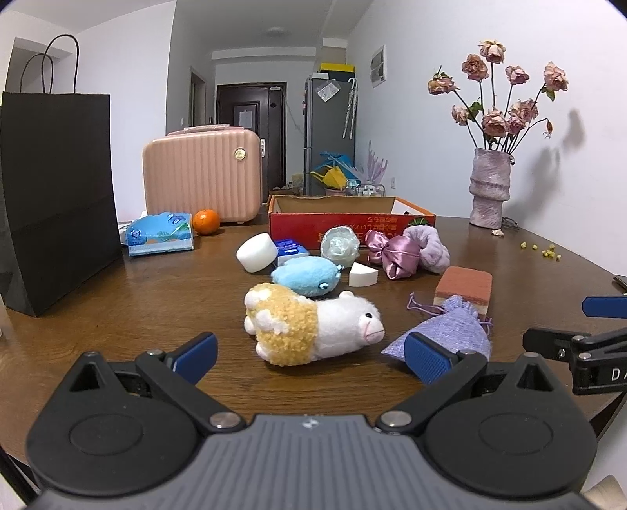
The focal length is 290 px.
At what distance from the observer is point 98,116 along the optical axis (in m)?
0.37

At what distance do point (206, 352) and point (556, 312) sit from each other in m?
0.46

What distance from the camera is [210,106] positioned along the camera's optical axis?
3952 millimetres

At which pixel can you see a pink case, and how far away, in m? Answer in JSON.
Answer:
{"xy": [202, 175], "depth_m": 0.651}

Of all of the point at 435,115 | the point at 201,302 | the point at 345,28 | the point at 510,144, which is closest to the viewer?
the point at 201,302

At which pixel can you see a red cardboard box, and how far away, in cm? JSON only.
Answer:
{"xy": [349, 218], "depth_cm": 52.8}

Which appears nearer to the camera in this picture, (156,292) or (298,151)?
(156,292)

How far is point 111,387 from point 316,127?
10.879ft

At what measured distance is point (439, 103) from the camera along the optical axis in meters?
1.32

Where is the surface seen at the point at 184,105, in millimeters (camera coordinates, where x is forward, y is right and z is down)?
(2879, -1505, -1853)

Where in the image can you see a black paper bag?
(55, 196)

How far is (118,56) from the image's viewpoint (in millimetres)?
1969

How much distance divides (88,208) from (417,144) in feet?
5.78

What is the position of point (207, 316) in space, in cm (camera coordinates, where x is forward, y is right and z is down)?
(32.7, -12.3, 6.4)

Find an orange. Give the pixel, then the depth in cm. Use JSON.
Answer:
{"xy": [206, 222], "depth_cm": 61.9}

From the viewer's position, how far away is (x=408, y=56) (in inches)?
61.10

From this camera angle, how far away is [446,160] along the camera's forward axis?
4.455ft

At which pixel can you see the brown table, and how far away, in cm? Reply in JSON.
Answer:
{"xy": [118, 314], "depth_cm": 31.5}

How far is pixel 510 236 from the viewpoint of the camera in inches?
27.79

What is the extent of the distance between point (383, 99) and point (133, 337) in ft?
8.16

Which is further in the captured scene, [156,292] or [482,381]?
[156,292]

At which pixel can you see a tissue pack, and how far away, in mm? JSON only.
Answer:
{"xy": [161, 234], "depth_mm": 501}

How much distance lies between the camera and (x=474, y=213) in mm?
807
